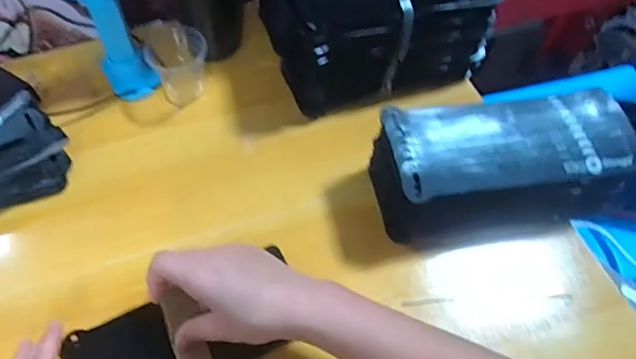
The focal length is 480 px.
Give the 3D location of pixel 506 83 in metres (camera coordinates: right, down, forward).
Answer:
(0.513, -0.268, 1.416)

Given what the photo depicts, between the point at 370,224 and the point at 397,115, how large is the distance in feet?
0.34

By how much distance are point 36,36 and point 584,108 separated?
0.62 metres

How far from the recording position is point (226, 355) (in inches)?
15.08

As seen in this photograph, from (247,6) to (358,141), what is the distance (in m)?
0.27

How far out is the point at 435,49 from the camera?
1.769ft

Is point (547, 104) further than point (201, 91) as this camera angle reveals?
No

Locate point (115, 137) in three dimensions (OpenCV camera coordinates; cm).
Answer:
(-22.4, -4.6, 50.0)

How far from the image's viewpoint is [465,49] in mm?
553

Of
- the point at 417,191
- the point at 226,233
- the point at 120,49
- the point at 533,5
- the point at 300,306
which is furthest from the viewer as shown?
the point at 533,5

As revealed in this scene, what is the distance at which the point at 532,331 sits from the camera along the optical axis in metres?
0.43

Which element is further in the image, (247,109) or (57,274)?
(247,109)

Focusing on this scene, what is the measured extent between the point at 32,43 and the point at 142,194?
29.7 centimetres

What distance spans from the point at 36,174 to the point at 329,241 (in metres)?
0.30

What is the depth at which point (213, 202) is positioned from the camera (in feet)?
1.56

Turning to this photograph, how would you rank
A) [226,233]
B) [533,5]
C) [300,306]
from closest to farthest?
[300,306] < [226,233] < [533,5]

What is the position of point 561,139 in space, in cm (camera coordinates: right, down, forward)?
(20.4, -3.4, 44.1)

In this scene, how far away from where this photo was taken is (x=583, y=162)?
43.1cm

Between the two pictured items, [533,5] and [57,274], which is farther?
[533,5]

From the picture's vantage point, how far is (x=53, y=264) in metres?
0.41

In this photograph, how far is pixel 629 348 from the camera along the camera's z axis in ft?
1.44

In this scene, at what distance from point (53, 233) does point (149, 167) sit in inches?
4.53

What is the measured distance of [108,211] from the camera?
0.45 metres
